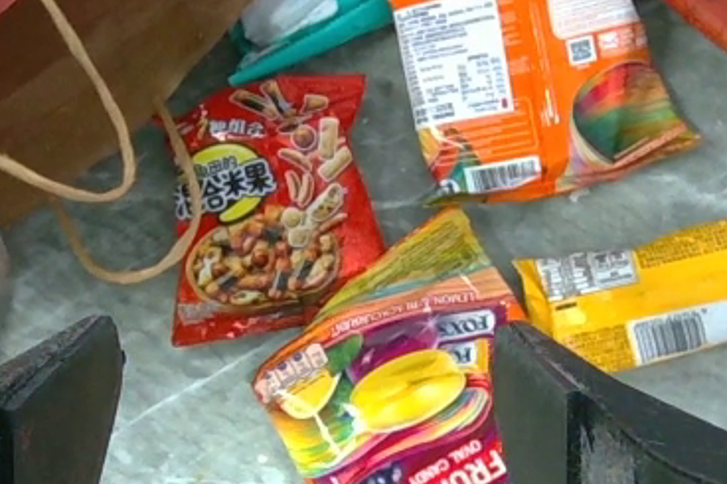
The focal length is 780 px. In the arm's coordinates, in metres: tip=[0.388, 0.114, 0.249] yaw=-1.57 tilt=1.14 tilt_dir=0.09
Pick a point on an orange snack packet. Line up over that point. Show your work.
Orange snack packet: at (380, 398)
Where the gripper would land: (419, 388)
Offset right in the picture ~ -0.018 m
Offset up in the picture ~ -0.004 m
Picture right, in the arm's axes = (cos(yaw), sin(yaw)) = (cos(-1.57), sin(-1.57)) = (0.001, -1.000)
Picture up, in the arm's axes = (-sin(yaw), cos(yaw)) = (1.000, 0.001)
Move = offset right * picture right + offset up * picture up = -0.018 * (0.001, -1.000) + (-0.004) * (1.000, 0.001) = (-0.004, 0.018) m
New position = tip + move = (0.388, 0.114) + (-0.004, 0.018) = (0.384, 0.132) m
Distance to move = sqrt((-0.004)**2 + 0.018**2) = 0.018 m
Lined up to begin with (within 0.02 m)? 0.018 < 0.02, so yes
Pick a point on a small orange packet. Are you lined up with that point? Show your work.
Small orange packet: at (538, 91)
Where the gripper would land: (419, 388)
Offset right in the picture ~ 0.059 m
Offset up in the picture ~ 0.136 m
Picture right, in the arm's axes = (cos(yaw), sin(yaw)) = (cos(-1.57), sin(-1.57)) = (0.001, -1.000)
Picture up, in the arm's axes = (-sin(yaw), cos(yaw)) = (1.000, 0.001)
Move = offset right * picture right + offset up * picture up = 0.059 * (0.001, -1.000) + 0.136 * (1.000, 0.001) = (0.136, -0.059) m
New position = tip + move = (0.388, 0.114) + (0.136, -0.059) = (0.524, 0.055) m
Distance to move = sqrt(0.136**2 + (-0.059)**2) = 0.148 m
Lined up (within 0.02 m)? 0.148 >= 0.02, so no
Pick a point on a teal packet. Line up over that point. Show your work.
Teal packet: at (326, 2)
Where the gripper would land: (419, 388)
Offset right in the picture ~ -0.042 m
Offset up in the picture ~ 0.194 m
Picture right, in the arm's axes = (cos(yaw), sin(yaw)) = (cos(-1.57), sin(-1.57)) = (0.001, -1.000)
Picture up, in the arm's axes = (-sin(yaw), cos(yaw)) = (1.000, 0.001)
Move = offset right * picture right + offset up * picture up = -0.042 * (0.001, -1.000) + 0.194 * (1.000, 0.001) = (0.194, 0.042) m
New position = tip + move = (0.388, 0.114) + (0.194, 0.042) = (0.582, 0.156) m
Distance to move = sqrt(0.194**2 + 0.042**2) = 0.198 m
Lined up to begin with (within 0.02 m)? 0.198 >= 0.02, so no
